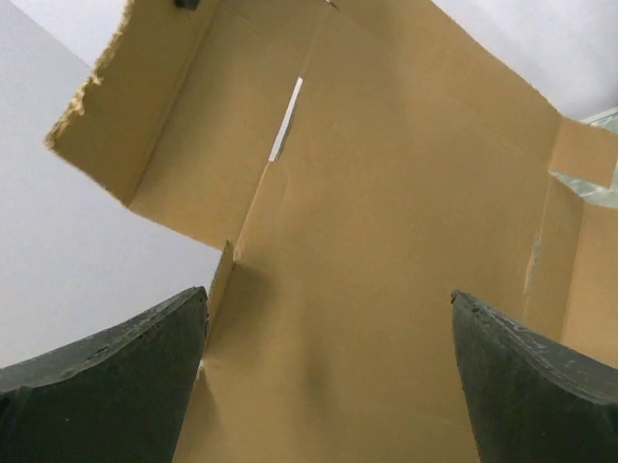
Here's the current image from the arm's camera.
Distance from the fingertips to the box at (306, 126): 15.9 cm.
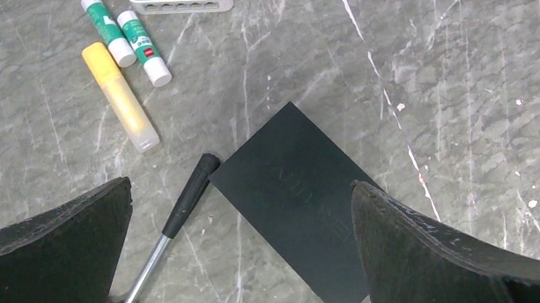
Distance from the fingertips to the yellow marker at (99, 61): 27.3 cm.
